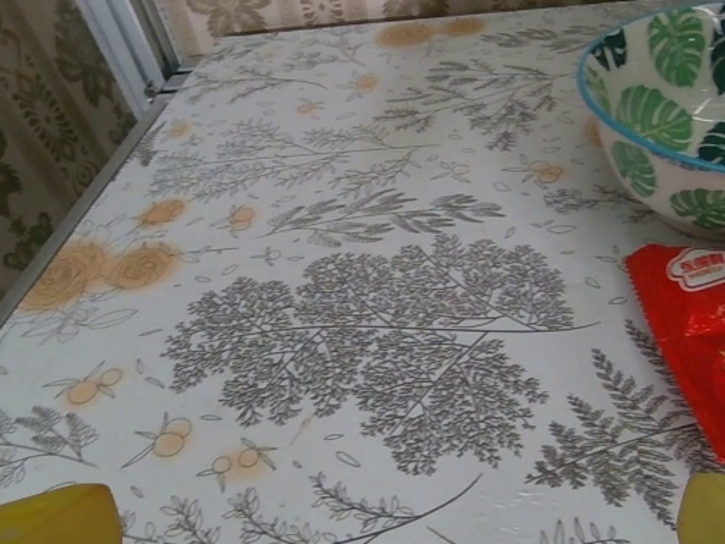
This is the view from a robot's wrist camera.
<question>Moving the gripper left: does that take it away from the patterned bowl at 717,98? Yes or no?</question>
<answer>Yes.</answer>
<question>which vertical way in the frame should the gripper move to stay clear of the patterned bowl at 717,98?</question>
<answer>down</answer>
